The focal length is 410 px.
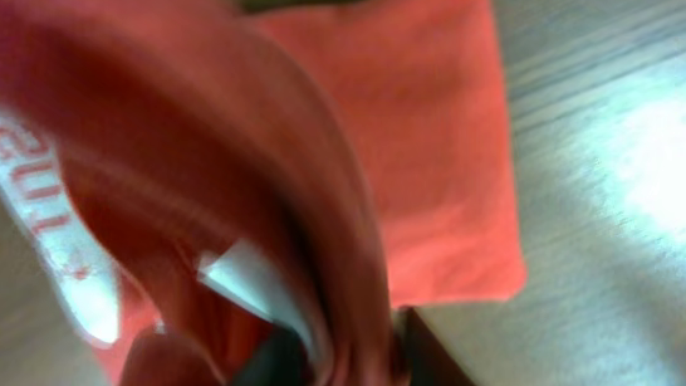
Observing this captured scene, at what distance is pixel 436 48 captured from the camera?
17.1 cm

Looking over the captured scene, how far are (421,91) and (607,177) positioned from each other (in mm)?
123

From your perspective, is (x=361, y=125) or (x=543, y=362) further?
(x=543, y=362)

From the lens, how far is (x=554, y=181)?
21.9 centimetres

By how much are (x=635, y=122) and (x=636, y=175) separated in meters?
0.03

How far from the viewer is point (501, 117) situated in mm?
179

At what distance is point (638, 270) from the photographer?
0.24 metres

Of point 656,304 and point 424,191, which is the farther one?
point 656,304

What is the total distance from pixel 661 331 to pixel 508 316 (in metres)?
0.10

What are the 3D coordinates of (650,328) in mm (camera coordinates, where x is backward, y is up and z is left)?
(-251, -86, -194)

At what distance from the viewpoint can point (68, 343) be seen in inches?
10.22

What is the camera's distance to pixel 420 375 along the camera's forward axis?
6.5 centimetres

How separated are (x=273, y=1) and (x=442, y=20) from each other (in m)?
0.08

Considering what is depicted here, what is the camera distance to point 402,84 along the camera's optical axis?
176mm

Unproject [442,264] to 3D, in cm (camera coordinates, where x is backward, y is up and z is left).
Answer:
(-21.1, -3.7, -5.2)

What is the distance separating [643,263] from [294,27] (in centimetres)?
23.7

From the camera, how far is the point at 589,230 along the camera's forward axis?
0.23m

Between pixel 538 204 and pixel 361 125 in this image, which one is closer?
pixel 361 125

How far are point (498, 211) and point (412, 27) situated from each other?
95 mm

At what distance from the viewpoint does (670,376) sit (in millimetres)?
264

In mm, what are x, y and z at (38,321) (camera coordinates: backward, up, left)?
(-254, -78, 186)

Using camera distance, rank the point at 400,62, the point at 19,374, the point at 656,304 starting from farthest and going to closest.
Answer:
the point at 19,374, the point at 656,304, the point at 400,62

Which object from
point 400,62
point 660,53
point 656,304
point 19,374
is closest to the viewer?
point 400,62
